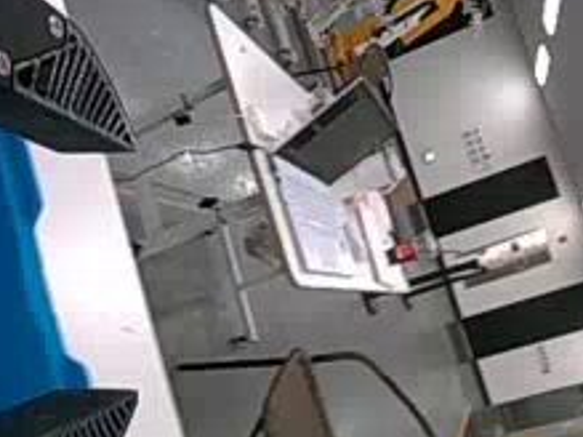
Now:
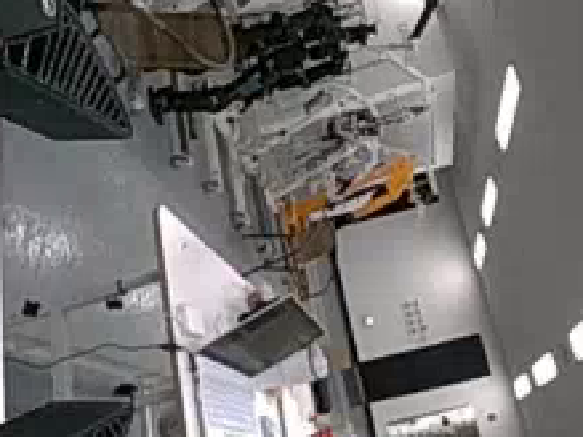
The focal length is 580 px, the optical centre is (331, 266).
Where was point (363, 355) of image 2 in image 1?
[426, 192]
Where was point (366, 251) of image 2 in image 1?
[420, 82]
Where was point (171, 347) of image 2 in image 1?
[248, 147]
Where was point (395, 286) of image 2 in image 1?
[453, 116]
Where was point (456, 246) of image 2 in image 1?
[516, 65]
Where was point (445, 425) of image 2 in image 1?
[515, 251]
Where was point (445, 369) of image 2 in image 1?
[512, 196]
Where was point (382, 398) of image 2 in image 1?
[449, 232]
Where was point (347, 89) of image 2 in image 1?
out of view
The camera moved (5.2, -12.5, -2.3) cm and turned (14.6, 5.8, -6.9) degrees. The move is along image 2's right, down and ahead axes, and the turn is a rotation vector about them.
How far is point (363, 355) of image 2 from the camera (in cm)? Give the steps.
Same point in image 1: (426, 192)
Lens distortion: small
With the camera's turn undone = (426, 192) rotated by (-14.6, -5.8, 6.9) degrees = (366, 349)
Disparity in y = 349 - 355 = -6 px, too small to triangulate
Depth by eye ≈ 843.2 cm
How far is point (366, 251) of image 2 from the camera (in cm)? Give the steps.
Same point in image 1: (420, 82)
Lens distortion: small
With the camera's turn undone = (420, 82) rotated by (-14.6, -5.8, 6.9) degrees = (370, 244)
Disparity in y = 244 - 251 = -7 px, too small to triangulate
Depth by eye ≈ 834.9 cm
